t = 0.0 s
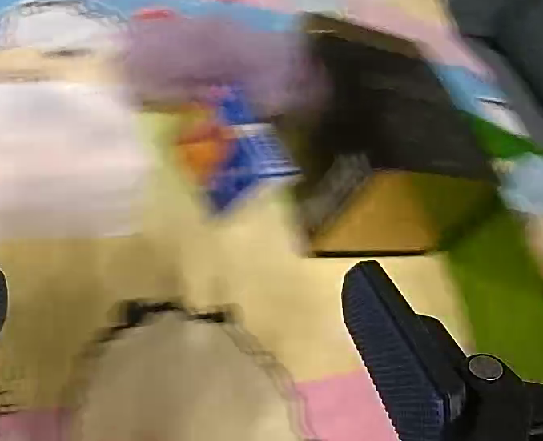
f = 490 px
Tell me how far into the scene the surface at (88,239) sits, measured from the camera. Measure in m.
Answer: 0.250 meters.
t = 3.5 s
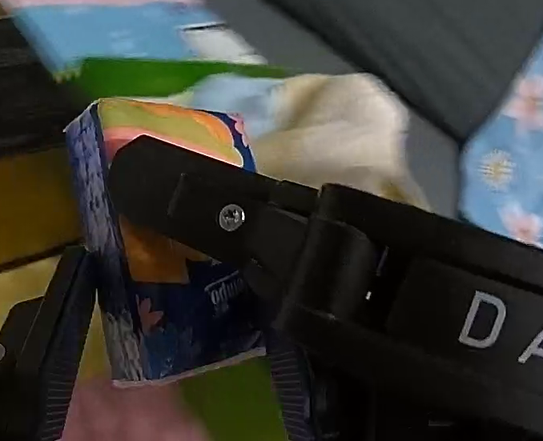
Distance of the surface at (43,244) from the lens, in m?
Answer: 0.256 meters.
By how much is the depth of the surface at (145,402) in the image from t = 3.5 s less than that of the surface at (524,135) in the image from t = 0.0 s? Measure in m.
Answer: 0.440 meters.
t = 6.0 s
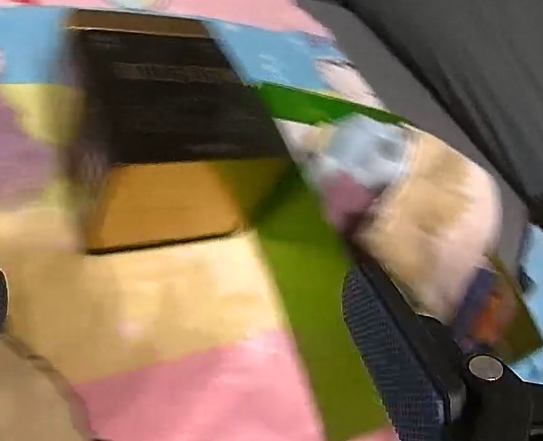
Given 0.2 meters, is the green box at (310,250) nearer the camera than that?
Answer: No.
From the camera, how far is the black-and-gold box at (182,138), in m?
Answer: 0.268 meters.
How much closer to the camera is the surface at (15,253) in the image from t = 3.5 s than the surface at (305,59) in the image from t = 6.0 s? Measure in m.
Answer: 0.364 meters.
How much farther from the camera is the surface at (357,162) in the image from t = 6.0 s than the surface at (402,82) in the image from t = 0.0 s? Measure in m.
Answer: 0.087 meters.
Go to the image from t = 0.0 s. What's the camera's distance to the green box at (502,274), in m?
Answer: 0.316 meters.
